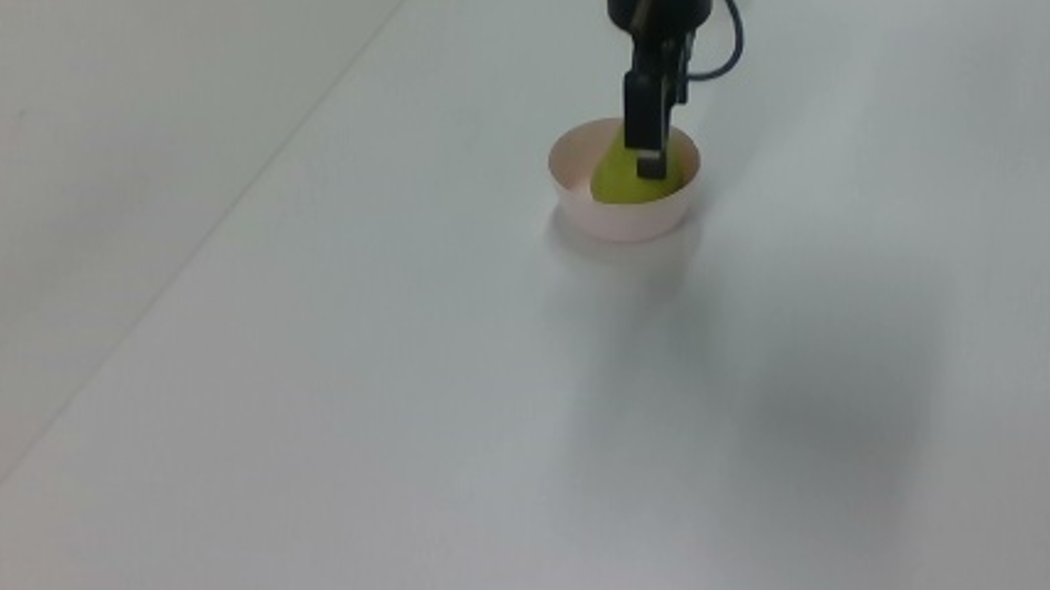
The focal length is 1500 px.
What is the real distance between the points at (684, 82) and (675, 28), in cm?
12.8
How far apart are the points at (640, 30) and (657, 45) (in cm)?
1.6
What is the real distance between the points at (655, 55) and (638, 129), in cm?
5.6
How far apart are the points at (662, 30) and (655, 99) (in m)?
0.047
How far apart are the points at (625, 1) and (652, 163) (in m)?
0.125
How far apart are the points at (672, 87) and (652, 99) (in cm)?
4.0
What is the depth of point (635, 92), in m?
1.019
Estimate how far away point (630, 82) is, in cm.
101.6
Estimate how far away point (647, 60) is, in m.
1.037
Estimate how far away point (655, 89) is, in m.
1.013
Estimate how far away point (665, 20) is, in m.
1.015
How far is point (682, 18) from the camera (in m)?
1.017
